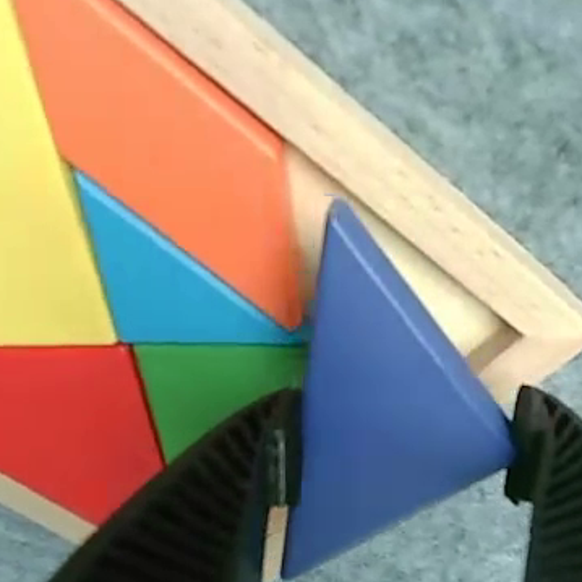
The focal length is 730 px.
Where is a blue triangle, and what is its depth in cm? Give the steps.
Location: (404, 428)
Edge pixels: (303, 388), (501, 412)
Apparent span = sqrt((501 - 303)**2 + (412 - 388)**2) = 199 px
True span ~ 3.2 cm
Distance = focal length * true span / apparent span = 730 * 3.2 / 199 = 11.7 cm
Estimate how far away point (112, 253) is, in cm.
12.5
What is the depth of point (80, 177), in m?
0.118
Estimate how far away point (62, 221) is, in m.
0.122
